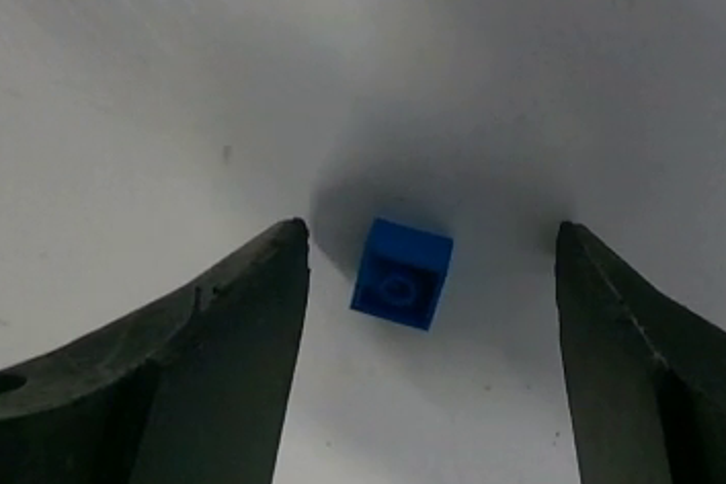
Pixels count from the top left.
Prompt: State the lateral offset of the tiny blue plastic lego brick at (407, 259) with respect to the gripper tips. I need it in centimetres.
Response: 0.4cm left

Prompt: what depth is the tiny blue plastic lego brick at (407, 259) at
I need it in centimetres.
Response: roughly 14.7cm

